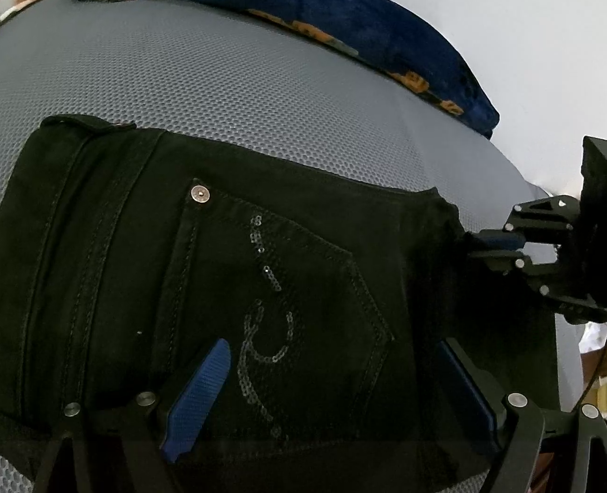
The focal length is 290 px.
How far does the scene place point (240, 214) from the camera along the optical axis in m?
0.144

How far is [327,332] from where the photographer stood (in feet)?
0.475

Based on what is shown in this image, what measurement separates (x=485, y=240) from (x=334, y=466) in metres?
0.188

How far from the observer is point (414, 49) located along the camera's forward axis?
0.358 meters

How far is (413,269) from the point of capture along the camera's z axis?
19.9cm

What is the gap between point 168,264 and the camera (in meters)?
0.115

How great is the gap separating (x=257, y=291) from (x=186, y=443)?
0.259 feet

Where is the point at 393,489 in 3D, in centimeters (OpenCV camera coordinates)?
(4.9, 14.2, 11.7)

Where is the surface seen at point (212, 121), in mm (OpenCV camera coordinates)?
(-71, -96, 199)

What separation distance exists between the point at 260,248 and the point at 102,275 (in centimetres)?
7.7

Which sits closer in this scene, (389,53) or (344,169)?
(344,169)

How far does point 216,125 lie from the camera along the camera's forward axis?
0.199 meters

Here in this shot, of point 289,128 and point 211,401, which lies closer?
point 211,401

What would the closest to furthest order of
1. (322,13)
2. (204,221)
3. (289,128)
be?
1. (204,221)
2. (289,128)
3. (322,13)

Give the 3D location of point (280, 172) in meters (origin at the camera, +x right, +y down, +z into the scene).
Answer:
(-0.015, -0.045, 0.172)

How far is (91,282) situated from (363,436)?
150 millimetres

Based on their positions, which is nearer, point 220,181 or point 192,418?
point 192,418

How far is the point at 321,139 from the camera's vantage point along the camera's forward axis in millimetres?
244

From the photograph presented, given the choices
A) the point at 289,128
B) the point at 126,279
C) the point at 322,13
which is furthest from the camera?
the point at 322,13

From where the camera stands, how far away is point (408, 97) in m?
0.406

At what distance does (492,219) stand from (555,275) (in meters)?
0.235

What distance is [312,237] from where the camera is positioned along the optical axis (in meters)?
0.165

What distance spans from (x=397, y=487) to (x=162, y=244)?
183mm
